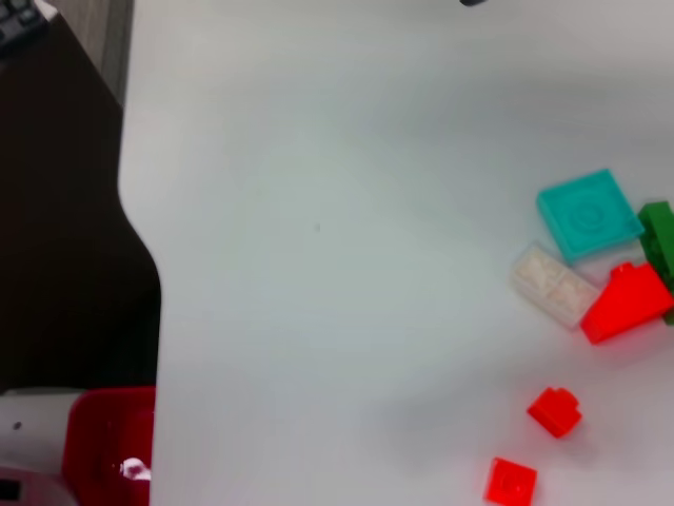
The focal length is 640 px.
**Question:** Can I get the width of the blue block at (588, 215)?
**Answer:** 3.3 cm

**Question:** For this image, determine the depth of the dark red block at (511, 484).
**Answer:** 23.6 cm

